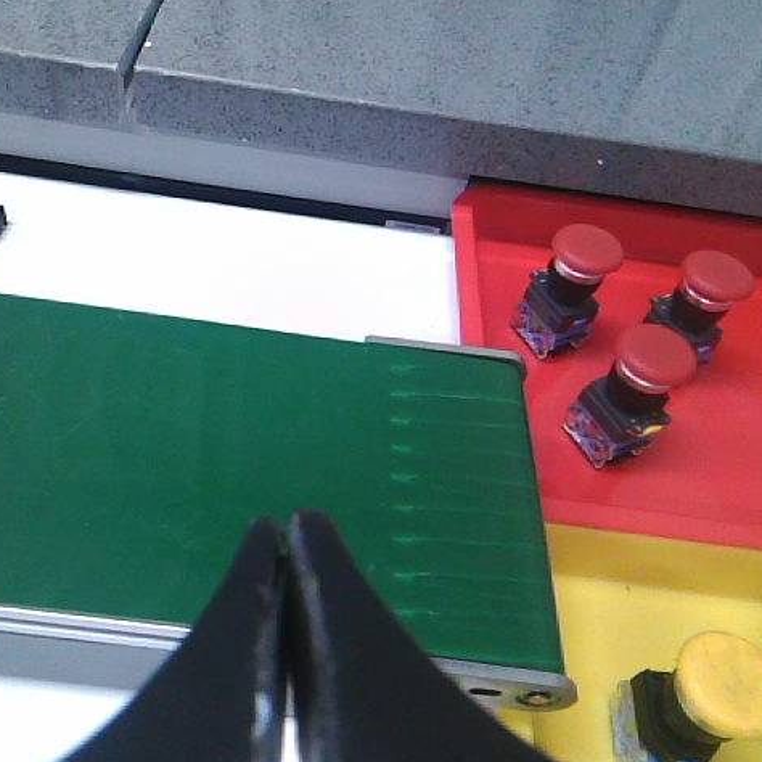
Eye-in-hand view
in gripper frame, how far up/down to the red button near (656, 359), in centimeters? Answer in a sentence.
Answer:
In the end effector's frame, the vertical correction needed to align with the red button near (656, 359) is 6.1 centimetres down.
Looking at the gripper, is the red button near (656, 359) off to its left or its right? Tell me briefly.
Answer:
Going by the photo, right.
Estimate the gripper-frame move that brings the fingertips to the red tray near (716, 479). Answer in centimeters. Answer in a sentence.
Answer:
Measured from the fingertips in the tool frame, the red tray near (716, 479) lies 22.7 centimetres to the right, 13.8 centimetres down and 28.1 centimetres forward.
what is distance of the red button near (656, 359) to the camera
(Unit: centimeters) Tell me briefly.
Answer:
Depth: 37.7 centimetres.
